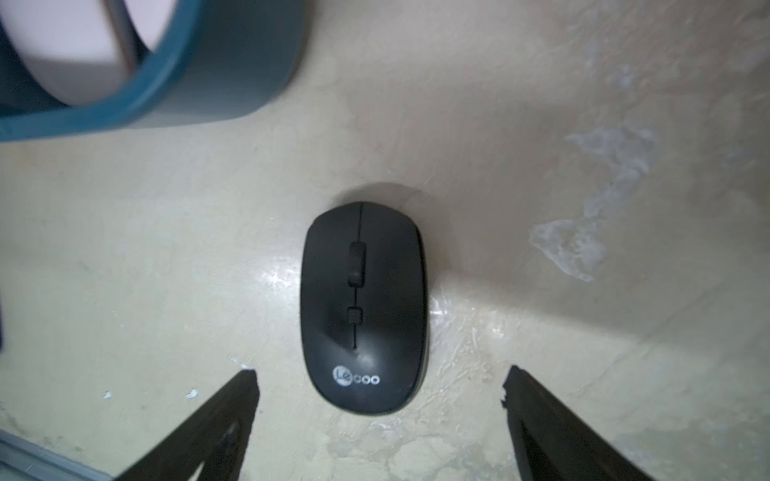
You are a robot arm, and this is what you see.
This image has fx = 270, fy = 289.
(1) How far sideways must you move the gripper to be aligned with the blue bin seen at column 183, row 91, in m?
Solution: Left: 0.055 m
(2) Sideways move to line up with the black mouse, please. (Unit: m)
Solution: Left: 0.008 m
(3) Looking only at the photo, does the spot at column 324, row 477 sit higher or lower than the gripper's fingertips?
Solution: Lower
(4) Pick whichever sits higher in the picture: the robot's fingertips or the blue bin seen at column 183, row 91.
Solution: The blue bin seen at column 183, row 91
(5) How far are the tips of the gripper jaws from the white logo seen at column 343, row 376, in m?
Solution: 0.028 m
